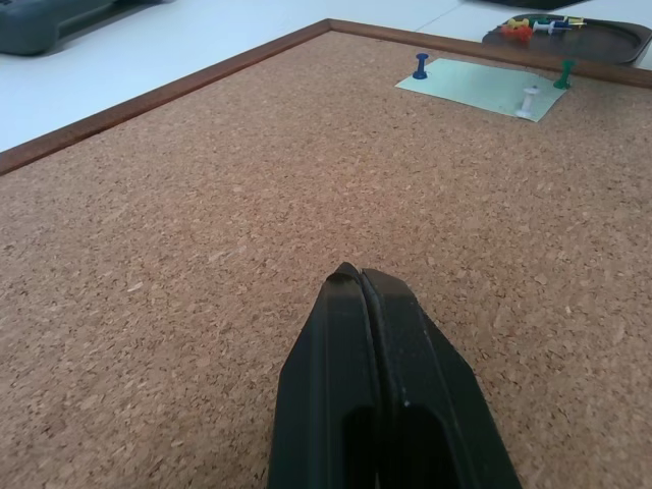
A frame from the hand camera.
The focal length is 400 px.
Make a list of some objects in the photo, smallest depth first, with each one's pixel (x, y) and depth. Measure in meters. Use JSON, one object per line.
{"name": "cork board", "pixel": [162, 268], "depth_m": 0.125}
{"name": "white push pin", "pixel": [525, 112], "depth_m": 0.183}
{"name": "green push pin", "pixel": [562, 84], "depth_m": 0.198}
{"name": "green paper note", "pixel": [495, 90], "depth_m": 0.202}
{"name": "blue push pin", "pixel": [420, 73], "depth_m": 0.220}
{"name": "black tray", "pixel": [597, 41], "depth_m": 0.249}
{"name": "green push pin", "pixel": [532, 19], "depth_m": 0.278}

